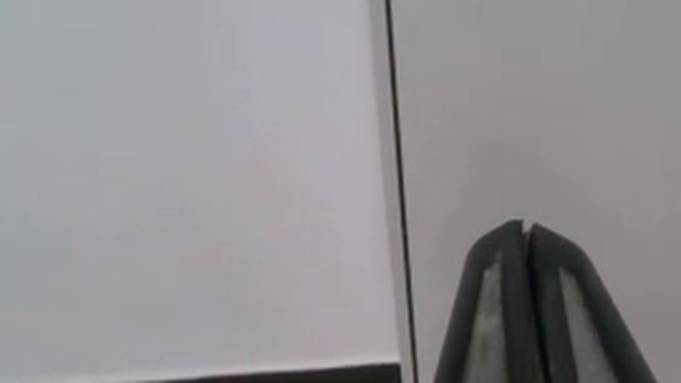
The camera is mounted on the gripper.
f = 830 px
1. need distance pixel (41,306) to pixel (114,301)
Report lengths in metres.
Around 0.082 metres.
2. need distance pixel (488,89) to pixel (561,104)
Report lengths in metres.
Around 0.049 metres.
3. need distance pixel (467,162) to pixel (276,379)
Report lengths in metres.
Around 0.595 metres.
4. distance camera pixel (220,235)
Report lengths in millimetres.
944 millimetres from the camera.
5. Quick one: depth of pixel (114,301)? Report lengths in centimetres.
99.9 centimetres, roughly.
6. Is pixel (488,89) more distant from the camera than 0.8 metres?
nope
